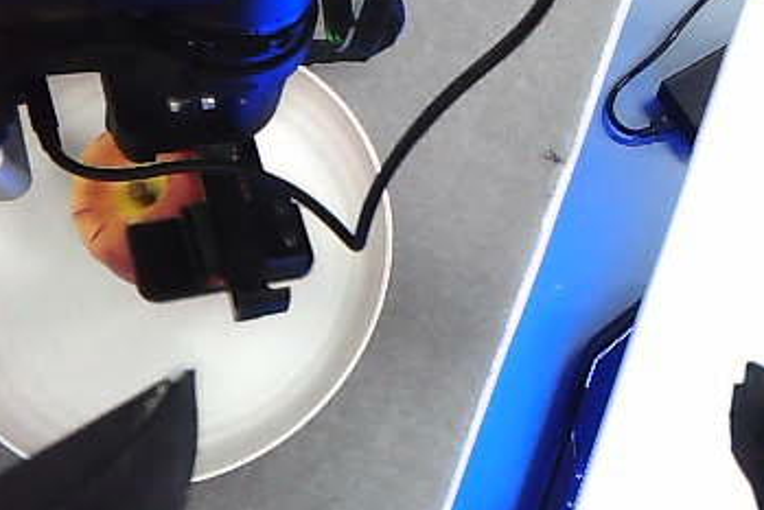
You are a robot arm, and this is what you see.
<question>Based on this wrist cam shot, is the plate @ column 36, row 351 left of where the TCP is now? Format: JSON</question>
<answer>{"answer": true}</answer>
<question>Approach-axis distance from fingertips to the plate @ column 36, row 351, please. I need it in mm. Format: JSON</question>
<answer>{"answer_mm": 266}</answer>
